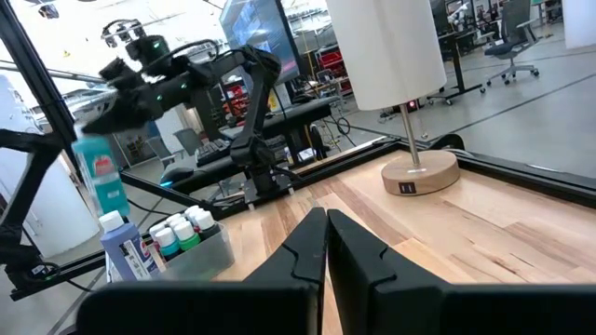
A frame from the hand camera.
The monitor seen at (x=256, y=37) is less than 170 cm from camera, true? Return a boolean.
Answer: True
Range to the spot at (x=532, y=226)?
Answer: 37.0 cm
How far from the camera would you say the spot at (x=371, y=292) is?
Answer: 6.0 cm
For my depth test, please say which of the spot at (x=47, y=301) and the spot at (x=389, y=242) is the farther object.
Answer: The spot at (x=47, y=301)
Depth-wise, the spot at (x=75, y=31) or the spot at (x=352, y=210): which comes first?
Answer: The spot at (x=352, y=210)
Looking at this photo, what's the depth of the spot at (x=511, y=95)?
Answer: 396.2 cm
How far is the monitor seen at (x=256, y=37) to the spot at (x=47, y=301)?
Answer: 301.7 cm
